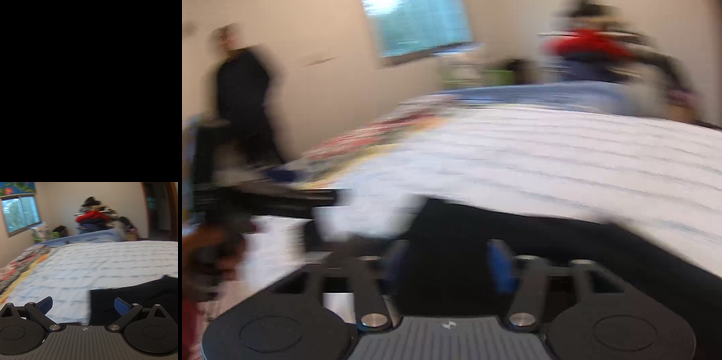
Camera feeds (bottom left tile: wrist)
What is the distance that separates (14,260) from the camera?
1.186 meters

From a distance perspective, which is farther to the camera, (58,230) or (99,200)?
(58,230)

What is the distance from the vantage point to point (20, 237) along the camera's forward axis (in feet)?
6.339

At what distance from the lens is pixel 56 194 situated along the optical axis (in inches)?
92.60

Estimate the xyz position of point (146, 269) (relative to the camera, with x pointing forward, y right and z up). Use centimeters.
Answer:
(41.6, 26.2, 0.7)

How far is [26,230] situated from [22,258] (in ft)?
4.931

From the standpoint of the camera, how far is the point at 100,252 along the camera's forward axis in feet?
2.277

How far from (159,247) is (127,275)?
1.427 ft

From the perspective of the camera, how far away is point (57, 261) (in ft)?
2.309

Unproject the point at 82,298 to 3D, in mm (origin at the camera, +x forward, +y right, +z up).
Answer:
(350, -22, -97)

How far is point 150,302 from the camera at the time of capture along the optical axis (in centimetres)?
25.1

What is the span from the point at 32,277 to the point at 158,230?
15.219 feet

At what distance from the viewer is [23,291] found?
1.497ft

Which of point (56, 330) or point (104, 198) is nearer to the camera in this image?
point (56, 330)

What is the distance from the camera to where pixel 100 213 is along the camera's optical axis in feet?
6.273

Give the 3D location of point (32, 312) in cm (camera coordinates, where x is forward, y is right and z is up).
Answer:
(7.5, -5.0, -3.7)

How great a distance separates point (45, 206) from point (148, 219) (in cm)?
302.1

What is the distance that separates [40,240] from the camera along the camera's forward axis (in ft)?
7.240

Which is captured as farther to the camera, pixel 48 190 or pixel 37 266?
pixel 48 190

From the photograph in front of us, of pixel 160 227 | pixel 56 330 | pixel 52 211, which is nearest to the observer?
pixel 56 330

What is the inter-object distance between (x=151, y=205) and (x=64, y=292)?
4673 mm

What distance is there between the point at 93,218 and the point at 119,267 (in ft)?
5.830

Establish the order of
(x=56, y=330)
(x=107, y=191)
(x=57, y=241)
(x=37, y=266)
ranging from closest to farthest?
1. (x=56, y=330)
2. (x=37, y=266)
3. (x=57, y=241)
4. (x=107, y=191)
